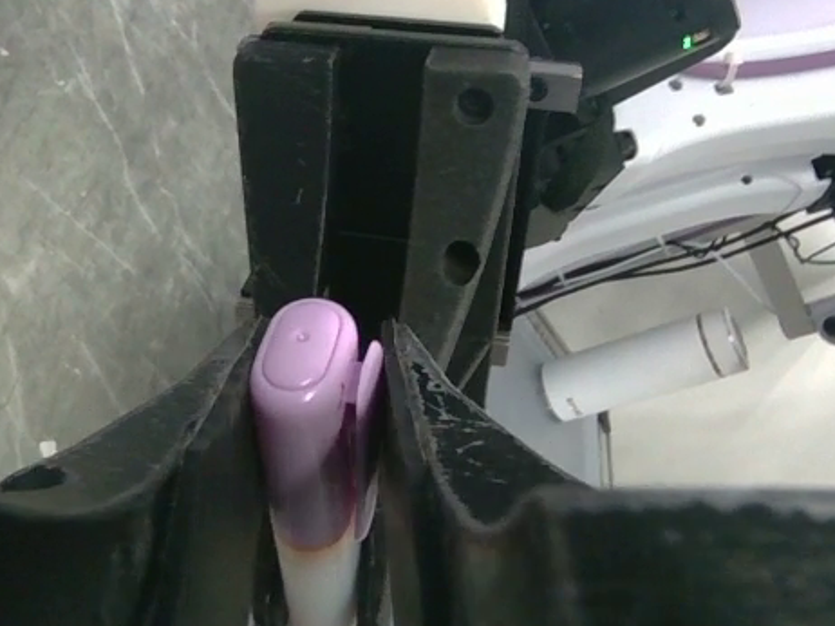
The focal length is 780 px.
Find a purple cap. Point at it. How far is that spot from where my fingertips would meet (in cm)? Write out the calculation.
Where the fingertips would meet: pixel (327, 337), depth ≈ 14.9 cm
Purple cap: pixel (311, 389), depth ≈ 11.0 cm
Ahead = object depth - fingertip depth = 11.0 - 14.9 = -3.9 cm
Right of the fingertips ≈ -0.1 cm
Down from the fingertips ≈ 0.3 cm
Total distance = √(ahead² + right² + down²) = √((-3.9)² + (-0.1)² + 0.3²) = 3.9 cm
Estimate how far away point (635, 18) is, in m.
0.23
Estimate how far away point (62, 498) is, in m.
0.07
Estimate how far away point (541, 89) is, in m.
0.18
